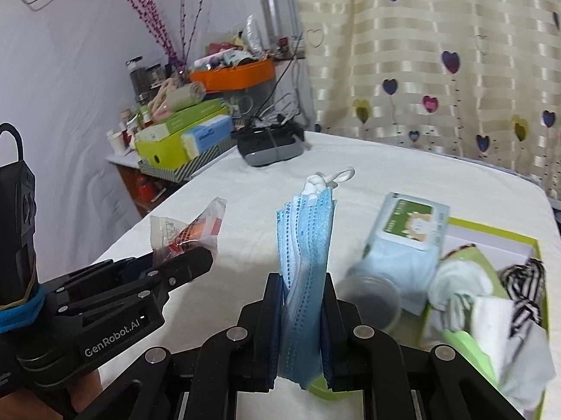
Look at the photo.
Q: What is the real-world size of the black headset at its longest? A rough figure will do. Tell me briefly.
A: It's 150 millimetres long.
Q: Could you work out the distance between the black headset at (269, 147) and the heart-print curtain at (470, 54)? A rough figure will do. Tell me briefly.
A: It's about 554 millimetres.
